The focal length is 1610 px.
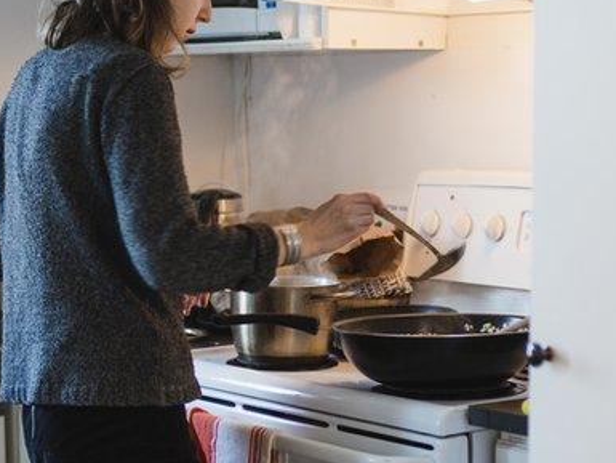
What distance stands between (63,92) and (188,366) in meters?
0.43

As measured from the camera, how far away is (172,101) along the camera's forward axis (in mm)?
2231

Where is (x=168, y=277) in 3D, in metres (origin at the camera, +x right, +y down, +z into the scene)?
(-0.19, 0.06, 2.16)

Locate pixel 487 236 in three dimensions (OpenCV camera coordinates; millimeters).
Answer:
(367, 10, 3361)

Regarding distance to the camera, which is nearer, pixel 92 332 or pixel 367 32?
pixel 92 332

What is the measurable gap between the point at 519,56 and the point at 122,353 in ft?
4.77

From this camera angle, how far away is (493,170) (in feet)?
11.2

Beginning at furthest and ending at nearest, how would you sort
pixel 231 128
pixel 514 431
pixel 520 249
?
pixel 231 128, pixel 520 249, pixel 514 431

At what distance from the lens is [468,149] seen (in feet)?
11.4

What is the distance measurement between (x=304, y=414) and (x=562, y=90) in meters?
0.87

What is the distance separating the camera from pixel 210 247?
86.1 inches

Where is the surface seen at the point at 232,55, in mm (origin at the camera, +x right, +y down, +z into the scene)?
(-192, -448, 4118)

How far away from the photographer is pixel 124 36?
2.30 meters

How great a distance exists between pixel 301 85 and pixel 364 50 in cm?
33

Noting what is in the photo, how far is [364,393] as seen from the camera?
282 centimetres

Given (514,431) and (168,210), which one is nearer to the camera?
(168,210)

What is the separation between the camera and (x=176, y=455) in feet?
7.59

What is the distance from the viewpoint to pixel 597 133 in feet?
7.50

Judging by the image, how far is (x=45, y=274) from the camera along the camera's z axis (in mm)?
2231

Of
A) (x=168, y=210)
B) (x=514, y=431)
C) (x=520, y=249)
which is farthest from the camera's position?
(x=520, y=249)

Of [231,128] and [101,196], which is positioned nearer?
[101,196]

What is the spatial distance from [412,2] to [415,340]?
971 mm

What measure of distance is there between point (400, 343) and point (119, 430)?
649 mm
